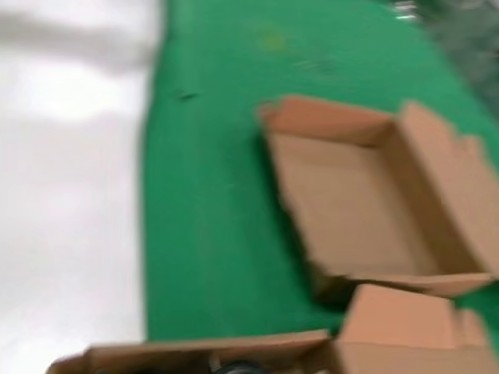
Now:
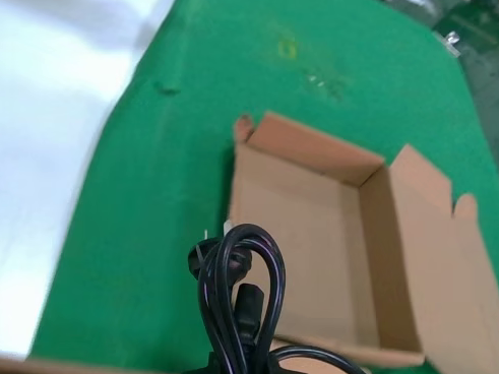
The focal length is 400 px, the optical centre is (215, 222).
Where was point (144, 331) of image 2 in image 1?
[241, 307]
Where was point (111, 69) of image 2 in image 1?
[130, 88]
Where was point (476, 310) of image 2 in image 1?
out of view
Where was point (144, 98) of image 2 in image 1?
[170, 106]
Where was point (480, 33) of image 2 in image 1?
[413, 4]
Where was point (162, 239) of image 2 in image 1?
[227, 225]
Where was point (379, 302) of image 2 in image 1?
[429, 240]
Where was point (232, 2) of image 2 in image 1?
[212, 11]
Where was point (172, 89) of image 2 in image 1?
[189, 95]
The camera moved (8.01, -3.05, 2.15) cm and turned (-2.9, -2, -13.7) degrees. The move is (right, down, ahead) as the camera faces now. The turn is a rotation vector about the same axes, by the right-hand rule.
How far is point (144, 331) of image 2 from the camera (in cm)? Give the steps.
Match in image 1: (241, 307)
Lens distortion: small
With the camera's turn undone = (241, 307) rotated by (2.9, 2, 13.7) degrees = (236, 292)
Parallax in x = 236 − 144 = 92 px
Pixels from centre = 236 − 215 = 21 px
Depth = (focal length × move right − pixels from centre × move ahead) / parallax = (400 × 8.01 − 21 × 2.15) / 92 = (3204 − 45.15) / 92 = 3158.85 / 92 = 34.3 cm
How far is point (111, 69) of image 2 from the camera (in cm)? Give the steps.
Match in image 1: (130, 88)
Lens distortion: small
With the camera's turn undone = (130, 88) rotated by (2.9, 2, 13.7) degrees = (180, 51)
Parallax in x = 180 − 111 = 69 px
Pixels from centre = 180 − 215 = -35 px
Depth = (focal length × move right − pixels from centre × move ahead) / parallax = (400 × 8.01 − (-35) × 2.15) / 69 = (3204 − (-75.25)) / 69 = 3279.25 / 69 = 47.5 cm
